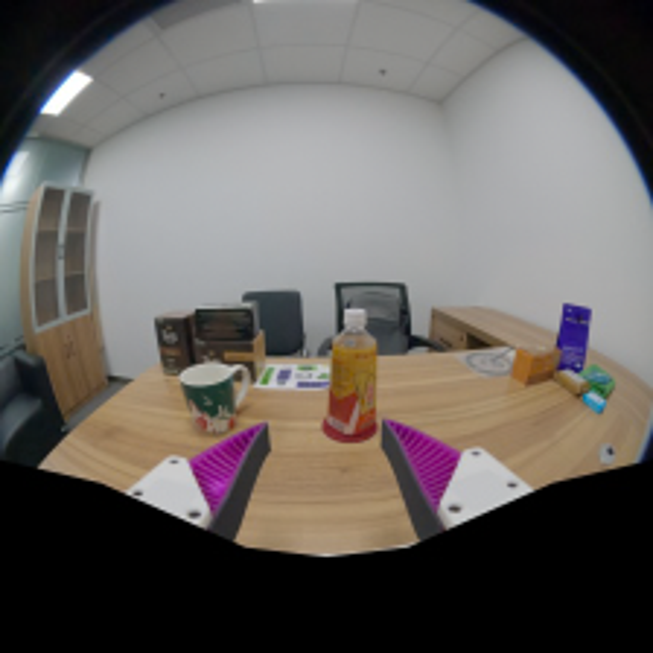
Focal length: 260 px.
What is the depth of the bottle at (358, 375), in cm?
35.1
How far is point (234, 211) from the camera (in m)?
1.486
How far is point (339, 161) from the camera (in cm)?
148.5
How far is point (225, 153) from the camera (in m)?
1.377
